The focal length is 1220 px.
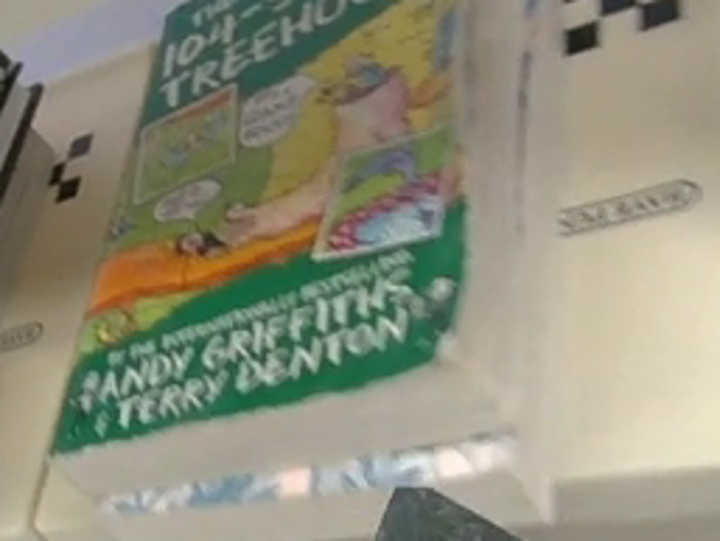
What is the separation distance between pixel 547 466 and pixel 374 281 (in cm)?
6.3

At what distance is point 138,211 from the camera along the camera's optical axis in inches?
15.34

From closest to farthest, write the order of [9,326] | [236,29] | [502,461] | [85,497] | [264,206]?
1. [502,461]
2. [264,206]
3. [85,497]
4. [236,29]
5. [9,326]

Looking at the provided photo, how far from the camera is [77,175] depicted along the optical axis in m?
0.50

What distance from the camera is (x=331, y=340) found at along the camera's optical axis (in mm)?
311

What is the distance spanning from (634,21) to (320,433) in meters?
0.18

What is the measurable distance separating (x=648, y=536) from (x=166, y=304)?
10.49 inches

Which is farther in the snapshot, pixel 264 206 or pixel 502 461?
pixel 264 206

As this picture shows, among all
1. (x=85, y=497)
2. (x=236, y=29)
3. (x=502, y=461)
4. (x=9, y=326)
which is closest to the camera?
(x=502, y=461)

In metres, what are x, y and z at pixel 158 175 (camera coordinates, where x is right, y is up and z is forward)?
(-0.066, 0.031, 0.397)

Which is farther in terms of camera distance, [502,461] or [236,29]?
[236,29]

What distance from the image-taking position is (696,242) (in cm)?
35.1

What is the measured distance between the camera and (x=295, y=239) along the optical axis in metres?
0.34

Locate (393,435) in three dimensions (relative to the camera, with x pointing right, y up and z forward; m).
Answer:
(0.007, -0.041, 0.306)

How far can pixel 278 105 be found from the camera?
0.39 m

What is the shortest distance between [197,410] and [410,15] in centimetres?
13.8

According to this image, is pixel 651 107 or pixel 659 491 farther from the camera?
pixel 651 107

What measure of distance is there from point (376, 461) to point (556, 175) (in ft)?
0.37

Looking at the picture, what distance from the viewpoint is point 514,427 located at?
30.2 cm

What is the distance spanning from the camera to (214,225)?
36.5cm

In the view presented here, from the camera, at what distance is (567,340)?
1.140 feet

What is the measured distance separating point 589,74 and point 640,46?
0.63 inches

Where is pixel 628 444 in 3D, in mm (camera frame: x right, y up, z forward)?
(63, -43, 319)
